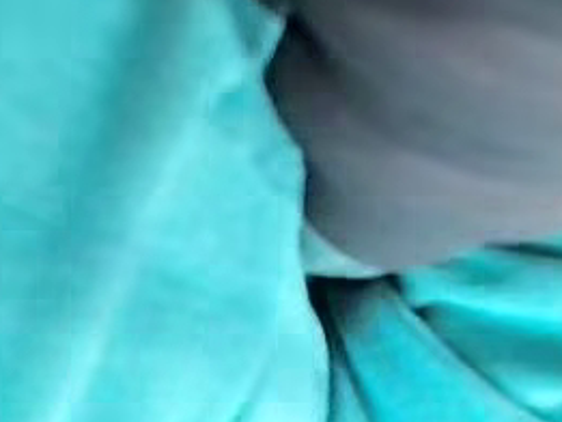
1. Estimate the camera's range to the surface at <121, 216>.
7.4 centimetres
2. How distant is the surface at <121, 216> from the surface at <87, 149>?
0.9 centimetres
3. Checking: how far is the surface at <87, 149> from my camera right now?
7.2 centimetres
